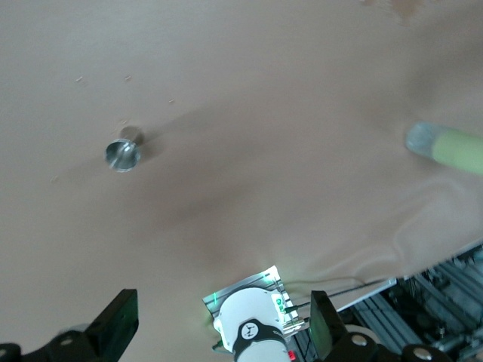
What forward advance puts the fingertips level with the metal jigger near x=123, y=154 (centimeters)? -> 27.6 cm along the approach axis.
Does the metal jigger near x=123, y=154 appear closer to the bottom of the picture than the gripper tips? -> No.
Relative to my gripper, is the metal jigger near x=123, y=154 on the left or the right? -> Left!
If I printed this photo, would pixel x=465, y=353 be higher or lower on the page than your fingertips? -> Pixel x=465, y=353 is lower in the photo.
